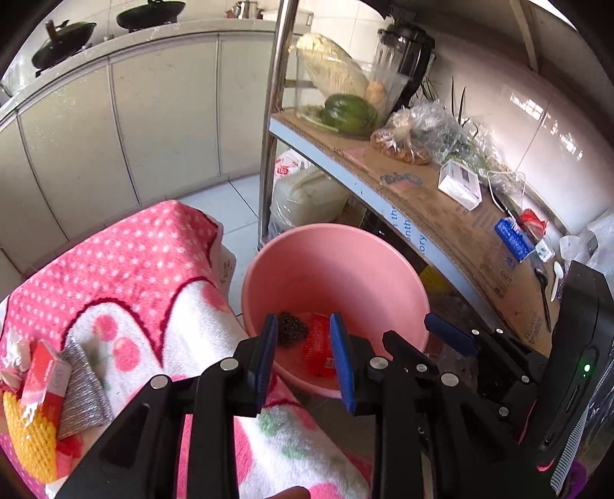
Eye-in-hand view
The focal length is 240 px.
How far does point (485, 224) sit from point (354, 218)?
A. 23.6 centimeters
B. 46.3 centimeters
B.
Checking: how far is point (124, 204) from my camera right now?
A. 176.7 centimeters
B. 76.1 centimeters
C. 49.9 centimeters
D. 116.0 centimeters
B.
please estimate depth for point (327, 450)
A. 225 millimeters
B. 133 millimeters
B.
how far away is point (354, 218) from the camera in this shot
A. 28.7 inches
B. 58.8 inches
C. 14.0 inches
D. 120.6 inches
A.
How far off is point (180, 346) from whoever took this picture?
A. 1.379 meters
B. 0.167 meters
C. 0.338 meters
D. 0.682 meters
B.
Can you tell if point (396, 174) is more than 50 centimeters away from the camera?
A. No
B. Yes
A.
